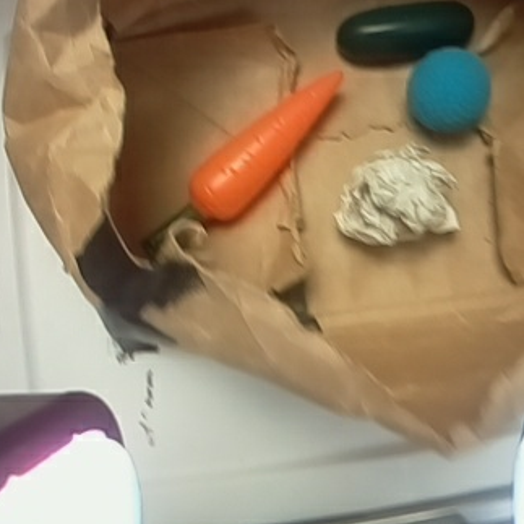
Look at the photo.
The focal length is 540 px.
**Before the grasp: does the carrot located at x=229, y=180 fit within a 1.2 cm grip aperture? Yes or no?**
no

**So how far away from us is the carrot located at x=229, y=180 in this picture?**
24.5 cm

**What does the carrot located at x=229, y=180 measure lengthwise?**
9.5 cm

